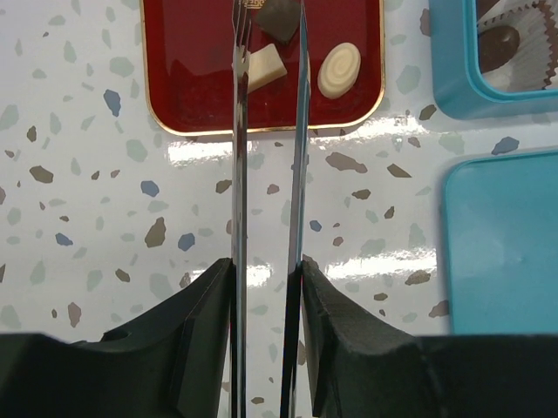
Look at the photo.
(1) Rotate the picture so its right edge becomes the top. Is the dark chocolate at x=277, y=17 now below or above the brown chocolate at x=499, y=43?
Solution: below
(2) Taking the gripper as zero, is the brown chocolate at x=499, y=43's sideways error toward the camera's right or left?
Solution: right
